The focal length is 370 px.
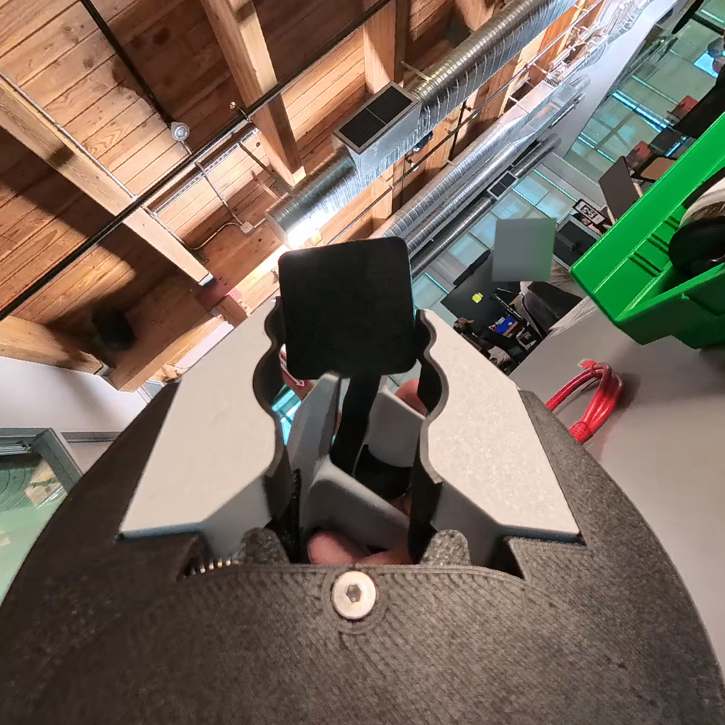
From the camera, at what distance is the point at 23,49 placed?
5.422 ft

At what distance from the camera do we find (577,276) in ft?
0.967

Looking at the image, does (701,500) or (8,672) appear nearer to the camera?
(8,672)

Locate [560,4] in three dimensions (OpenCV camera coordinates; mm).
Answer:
(1840, -3347, 3267)

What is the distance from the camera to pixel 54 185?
217.8 centimetres

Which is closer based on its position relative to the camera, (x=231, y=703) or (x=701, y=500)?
(x=231, y=703)

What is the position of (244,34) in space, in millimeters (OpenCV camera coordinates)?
(-663, -1851, 1944)

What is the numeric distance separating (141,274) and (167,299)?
0.323m

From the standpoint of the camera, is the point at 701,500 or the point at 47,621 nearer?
the point at 47,621

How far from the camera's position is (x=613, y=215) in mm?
2787

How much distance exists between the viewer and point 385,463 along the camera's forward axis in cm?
20.2

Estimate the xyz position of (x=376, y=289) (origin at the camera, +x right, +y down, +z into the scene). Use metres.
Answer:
(0.005, -0.027, 0.132)

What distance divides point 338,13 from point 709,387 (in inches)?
143.87

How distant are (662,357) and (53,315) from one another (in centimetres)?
376.6

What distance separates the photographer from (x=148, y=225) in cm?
249.8

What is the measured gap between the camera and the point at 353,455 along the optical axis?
0.654 ft

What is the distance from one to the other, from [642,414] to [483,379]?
23.3 centimetres

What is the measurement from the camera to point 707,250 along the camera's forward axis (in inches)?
9.74

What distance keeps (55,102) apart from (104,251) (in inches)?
43.25

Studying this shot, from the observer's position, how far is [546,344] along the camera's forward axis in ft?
2.594

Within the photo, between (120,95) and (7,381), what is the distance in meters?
1.901
